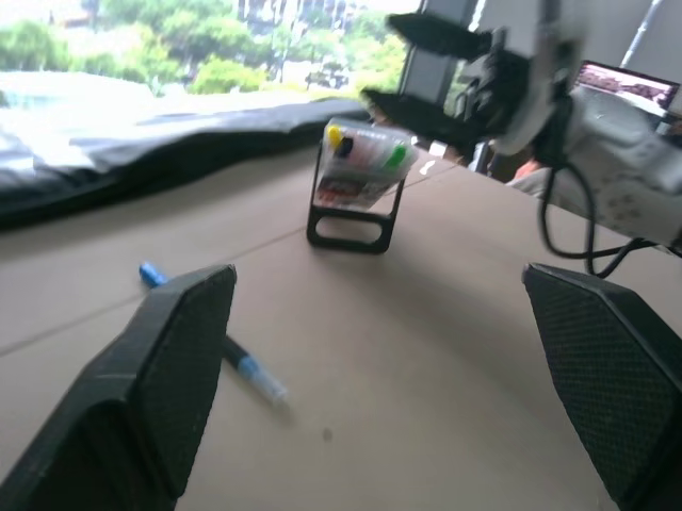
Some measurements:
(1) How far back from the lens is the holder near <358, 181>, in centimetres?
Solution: 33.9 centimetres
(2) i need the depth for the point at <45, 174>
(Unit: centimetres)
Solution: 31.6 centimetres
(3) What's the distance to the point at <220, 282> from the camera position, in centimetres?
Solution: 8.7 centimetres
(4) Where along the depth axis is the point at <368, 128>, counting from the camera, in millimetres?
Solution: 320 millimetres
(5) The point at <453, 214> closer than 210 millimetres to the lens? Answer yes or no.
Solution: No
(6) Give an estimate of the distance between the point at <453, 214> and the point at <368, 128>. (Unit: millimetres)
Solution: 214 millimetres
